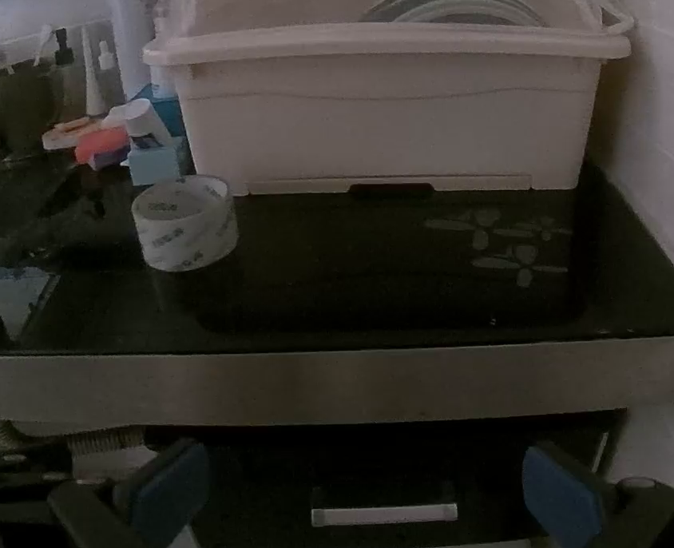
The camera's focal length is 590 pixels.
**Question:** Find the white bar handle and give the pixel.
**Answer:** (383, 516)

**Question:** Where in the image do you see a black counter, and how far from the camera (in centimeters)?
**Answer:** (649, 289), 40.3 centimeters

